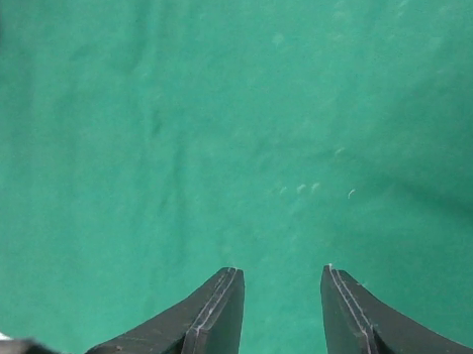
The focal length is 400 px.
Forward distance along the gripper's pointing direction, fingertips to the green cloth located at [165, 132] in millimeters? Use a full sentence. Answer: The forward offset of the green cloth located at [165, 132] from the gripper's fingertips along the gripper's pointing direction is 130 mm.
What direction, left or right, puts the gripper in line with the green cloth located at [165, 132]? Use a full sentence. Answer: The side of the gripper that the green cloth located at [165, 132] is on is the left.
